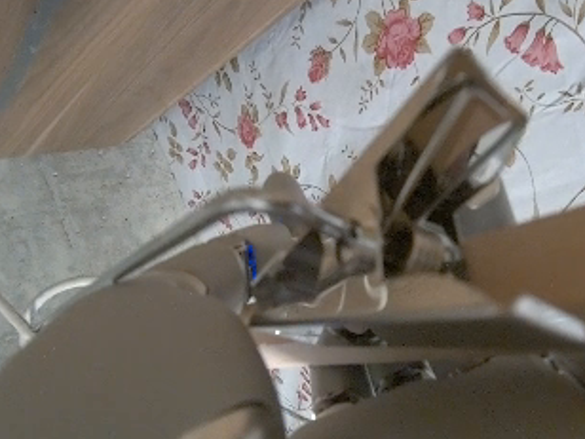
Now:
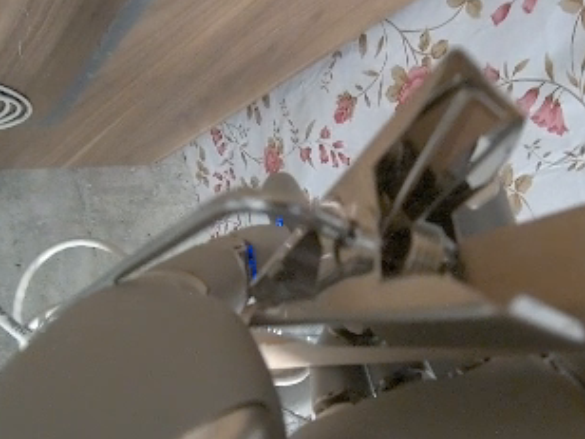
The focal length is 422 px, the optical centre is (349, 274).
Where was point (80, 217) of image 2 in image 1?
[50, 208]
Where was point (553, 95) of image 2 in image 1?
[545, 29]
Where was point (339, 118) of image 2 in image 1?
[314, 77]
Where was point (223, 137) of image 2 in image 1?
[193, 109]
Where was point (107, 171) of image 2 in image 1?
[73, 156]
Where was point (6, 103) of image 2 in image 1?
out of view
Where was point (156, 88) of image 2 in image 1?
[110, 58]
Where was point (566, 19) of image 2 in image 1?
out of view
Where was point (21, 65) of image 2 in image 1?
out of view
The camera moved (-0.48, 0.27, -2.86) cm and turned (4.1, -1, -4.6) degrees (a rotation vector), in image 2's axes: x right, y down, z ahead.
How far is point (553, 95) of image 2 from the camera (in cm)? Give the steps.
In image 1: (545, 29)
Lens distortion: small, but non-square pixels can throw off triangulation
Depth by eye ≈ 42.0 cm
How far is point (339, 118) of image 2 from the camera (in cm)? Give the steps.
In image 1: (314, 77)
Lens distortion: small, but non-square pixels can throw off triangulation
Depth by eye ≈ 61.0 cm
